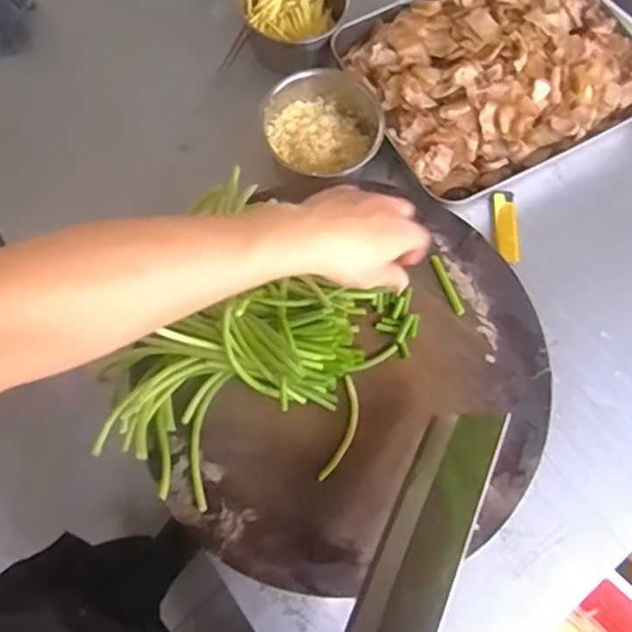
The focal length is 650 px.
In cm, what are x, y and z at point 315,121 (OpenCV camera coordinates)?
(-0.1, -19.7, 64.5)

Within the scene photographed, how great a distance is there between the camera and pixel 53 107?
0.79 metres

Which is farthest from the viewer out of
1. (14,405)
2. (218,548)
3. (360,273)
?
(14,405)

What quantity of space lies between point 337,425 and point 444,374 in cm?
10.0

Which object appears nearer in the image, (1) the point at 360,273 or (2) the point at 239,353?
(1) the point at 360,273

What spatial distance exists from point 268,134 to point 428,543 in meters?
0.40

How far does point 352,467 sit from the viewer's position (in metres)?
0.54

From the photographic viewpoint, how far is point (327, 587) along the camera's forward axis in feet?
1.70

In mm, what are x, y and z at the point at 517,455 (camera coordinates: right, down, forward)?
(162, 110, 537)

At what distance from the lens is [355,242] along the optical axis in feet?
1.41

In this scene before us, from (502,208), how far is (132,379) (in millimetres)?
392

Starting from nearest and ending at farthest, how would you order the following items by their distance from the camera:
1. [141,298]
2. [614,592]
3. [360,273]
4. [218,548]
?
[141,298]
[360,273]
[218,548]
[614,592]

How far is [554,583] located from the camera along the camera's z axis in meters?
0.56

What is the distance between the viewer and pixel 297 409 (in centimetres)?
54.7

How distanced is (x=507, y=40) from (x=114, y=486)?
119.5 cm

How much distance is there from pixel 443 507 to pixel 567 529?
18.4 centimetres

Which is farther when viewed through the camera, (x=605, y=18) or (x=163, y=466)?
(x=605, y=18)

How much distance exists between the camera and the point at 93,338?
34.9cm

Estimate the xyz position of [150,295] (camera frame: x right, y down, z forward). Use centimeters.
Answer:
(-9.0, -1.2, 35.5)

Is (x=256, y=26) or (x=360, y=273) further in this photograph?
(x=256, y=26)

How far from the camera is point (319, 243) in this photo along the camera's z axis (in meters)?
0.41

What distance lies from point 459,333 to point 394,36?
0.32 metres

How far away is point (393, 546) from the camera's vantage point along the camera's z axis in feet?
1.56
